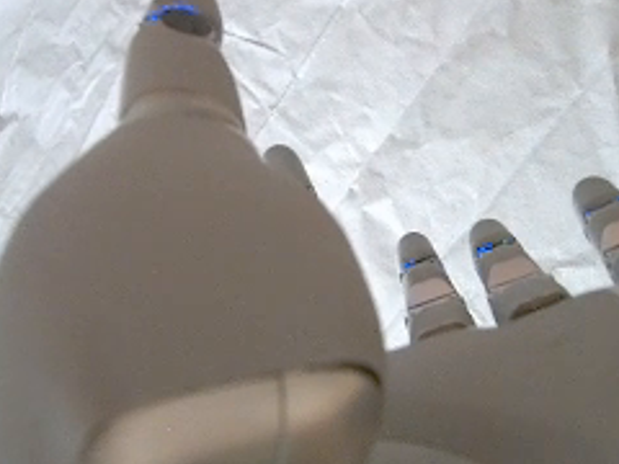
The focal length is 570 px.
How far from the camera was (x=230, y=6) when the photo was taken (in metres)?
0.627

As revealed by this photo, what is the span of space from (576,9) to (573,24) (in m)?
0.012

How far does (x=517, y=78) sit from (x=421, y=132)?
9.6 centimetres

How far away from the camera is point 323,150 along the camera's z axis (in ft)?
1.955

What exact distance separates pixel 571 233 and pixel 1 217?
773mm

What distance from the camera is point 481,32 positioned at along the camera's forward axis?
0.521m

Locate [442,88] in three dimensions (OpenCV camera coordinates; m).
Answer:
(0.126, -0.127, 0.539)

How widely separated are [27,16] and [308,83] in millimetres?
465

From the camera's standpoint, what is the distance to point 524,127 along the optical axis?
0.510 metres

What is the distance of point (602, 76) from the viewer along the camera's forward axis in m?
0.482

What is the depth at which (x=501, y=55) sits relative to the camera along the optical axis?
514mm

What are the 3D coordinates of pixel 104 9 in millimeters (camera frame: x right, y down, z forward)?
(-266, -267, 717)

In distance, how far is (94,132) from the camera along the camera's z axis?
2.392ft

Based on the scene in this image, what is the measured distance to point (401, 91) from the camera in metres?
0.556

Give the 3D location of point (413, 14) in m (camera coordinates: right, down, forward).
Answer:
(0.100, -0.195, 0.542)

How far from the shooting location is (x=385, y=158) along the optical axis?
0.568 metres
